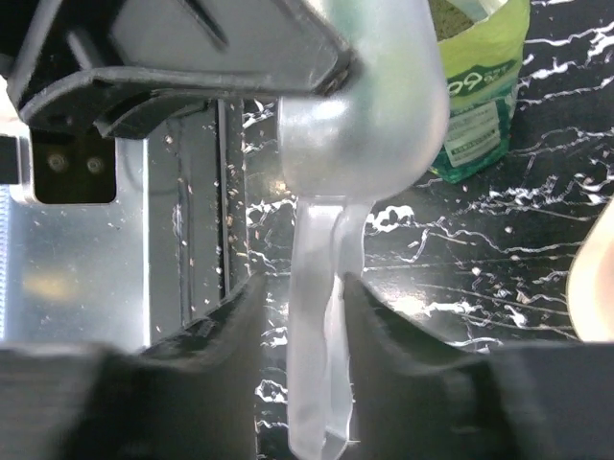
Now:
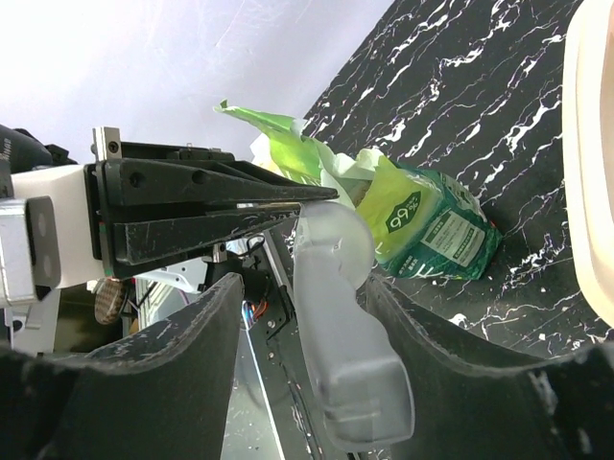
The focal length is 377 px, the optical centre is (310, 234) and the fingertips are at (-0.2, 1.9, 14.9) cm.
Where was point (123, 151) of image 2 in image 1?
out of view
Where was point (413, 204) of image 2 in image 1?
[494, 75]
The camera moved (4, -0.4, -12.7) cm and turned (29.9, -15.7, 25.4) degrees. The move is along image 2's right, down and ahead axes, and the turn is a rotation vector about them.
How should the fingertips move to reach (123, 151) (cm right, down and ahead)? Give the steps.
Match in image 1: out of view, so can't triangulate
Estimated depth ≈ 20.6 cm
Right of the camera ≈ -10.4 cm
Down from the camera ≈ -4.5 cm
Offset = (right, down, depth) - fingertips = (-10.4, -4.5, 20.6) - (-0.2, 1.9, 14.9) = (-10.2, -6.4, 5.7) cm
Between the fingers? no
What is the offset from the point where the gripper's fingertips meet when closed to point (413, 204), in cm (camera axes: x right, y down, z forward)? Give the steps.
Match in image 1: (494, 75)
Lens distortion: small
Corrected for the turn = (494, 75) rotated by (-29.9, 15.7, -25.4) degrees = (555, 181)
Parallax in x = 555 - 413 = 142 px
Pixels from centre = 555 - 310 = 245 px
Depth = (focal length * move right - pixels from centre * move ahead) / parallax = (377 * 4 - 245 * (-12.7)) / 142 = (1508 - (-3111.5)) / 142 = 4619.5 / 142 = 32.5 cm
Right of the camera = (x - centre x) * depth / focal length = (413 - 310) * 32.5 / 377 = 8.9 cm
Down from the camera = (y - centre y) * depth / focal length = (204 - 234) * 32.5 / 377 = -2.6 cm
Offset = (right, down, depth) - fingertips = (8.9, -2.6, 32.5) - (-0.2, 1.9, 14.9) = (9.1, -4.5, 17.6) cm
Between the fingers? no
